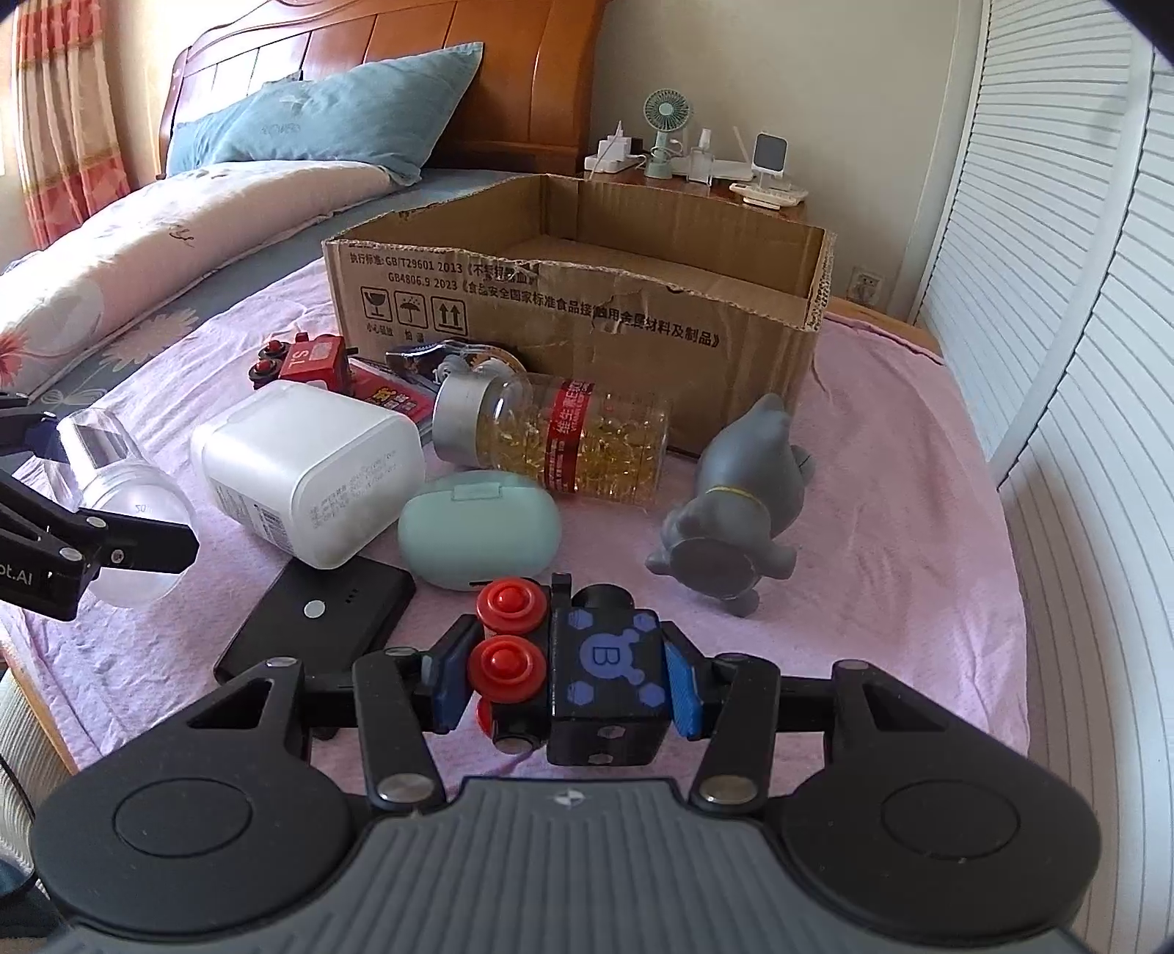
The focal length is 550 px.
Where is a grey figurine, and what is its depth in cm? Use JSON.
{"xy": [719, 544], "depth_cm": 16.8}
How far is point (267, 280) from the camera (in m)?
0.61
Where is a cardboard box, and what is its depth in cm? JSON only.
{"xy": [695, 299], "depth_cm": 19.2}
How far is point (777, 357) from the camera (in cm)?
19.3
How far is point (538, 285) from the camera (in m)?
0.22
